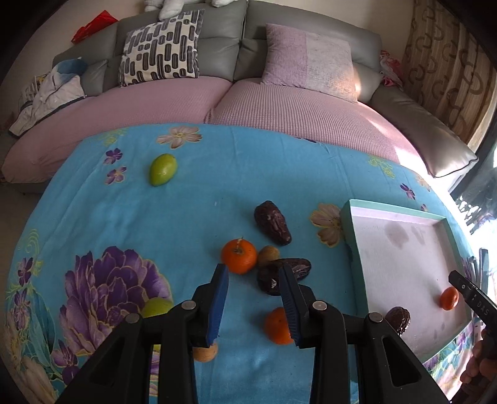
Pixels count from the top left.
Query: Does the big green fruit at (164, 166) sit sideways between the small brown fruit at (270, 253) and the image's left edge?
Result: yes
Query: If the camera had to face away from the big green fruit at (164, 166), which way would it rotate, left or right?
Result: right
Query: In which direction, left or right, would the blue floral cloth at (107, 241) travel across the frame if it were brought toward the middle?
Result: right
